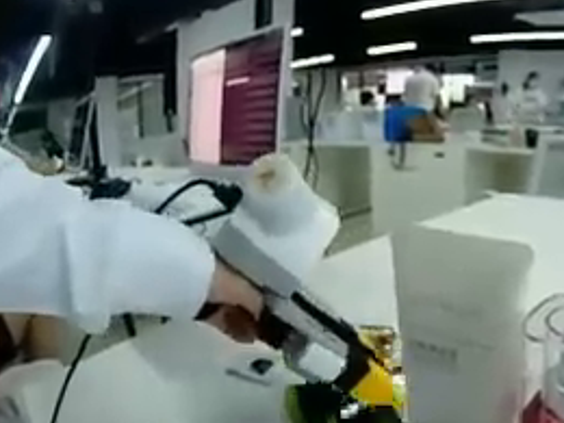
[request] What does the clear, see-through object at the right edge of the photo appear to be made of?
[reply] Glass or clear plastic.
[request] Out of the spot @ [456, 335] and point [139, 296], which is closer in?
[reply] The spot @ [456, 335]
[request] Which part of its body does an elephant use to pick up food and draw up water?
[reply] An elephant uses its trunk to pick up food and draw up water.
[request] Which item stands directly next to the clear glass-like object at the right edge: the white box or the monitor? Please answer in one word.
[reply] Box
[request] please estimate depth for point [280, 183]
[reply] ~286 millimetres
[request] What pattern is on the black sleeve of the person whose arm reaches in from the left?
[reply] The sleeve is white, not black.
